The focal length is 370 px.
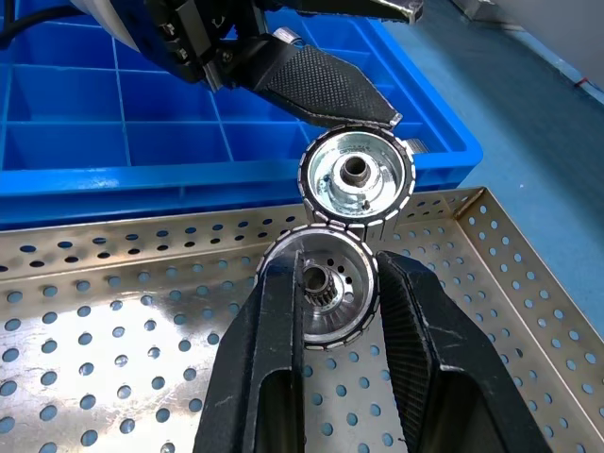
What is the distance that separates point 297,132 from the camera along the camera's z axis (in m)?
0.259

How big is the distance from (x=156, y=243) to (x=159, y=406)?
3.14 inches

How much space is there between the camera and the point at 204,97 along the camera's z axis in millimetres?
263

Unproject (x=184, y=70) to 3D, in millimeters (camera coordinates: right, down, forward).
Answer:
(-42, -59, 135)

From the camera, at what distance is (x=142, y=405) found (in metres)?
0.169

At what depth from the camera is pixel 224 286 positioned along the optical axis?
0.699 ft

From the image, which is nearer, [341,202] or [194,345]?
[341,202]

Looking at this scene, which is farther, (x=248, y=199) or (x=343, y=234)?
(x=248, y=199)

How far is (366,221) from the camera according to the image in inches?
4.12

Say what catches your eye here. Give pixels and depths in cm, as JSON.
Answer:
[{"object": "shiny silver roller", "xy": [323, 288], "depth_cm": 9.3}]

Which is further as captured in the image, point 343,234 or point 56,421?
point 56,421

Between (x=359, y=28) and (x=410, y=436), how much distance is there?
0.375m

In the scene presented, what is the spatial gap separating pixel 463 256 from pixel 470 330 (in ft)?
0.752

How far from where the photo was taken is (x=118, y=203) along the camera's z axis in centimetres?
17.5

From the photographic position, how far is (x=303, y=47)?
0.146 m

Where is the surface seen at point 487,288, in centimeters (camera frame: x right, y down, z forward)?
(13.4, 4.0, 26.3)

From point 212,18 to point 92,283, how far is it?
14.2 centimetres

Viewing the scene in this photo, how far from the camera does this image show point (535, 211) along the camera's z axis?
0.331m
